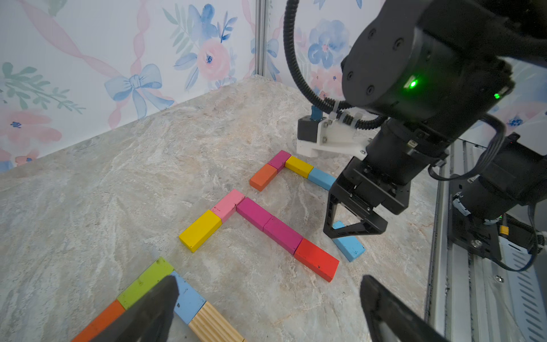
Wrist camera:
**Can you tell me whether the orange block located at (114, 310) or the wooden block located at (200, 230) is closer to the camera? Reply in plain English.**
Of the orange block located at (114, 310) and the wooden block located at (200, 230), the lower depth value goes to the orange block.

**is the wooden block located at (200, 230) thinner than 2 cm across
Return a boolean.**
false

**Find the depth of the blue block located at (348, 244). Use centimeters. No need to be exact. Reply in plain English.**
The z-distance from the camera to the blue block located at (348, 244) is 30 cm.

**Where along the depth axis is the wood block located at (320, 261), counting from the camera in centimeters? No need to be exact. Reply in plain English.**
The wood block located at (320, 261) sits 28 cm from the camera.

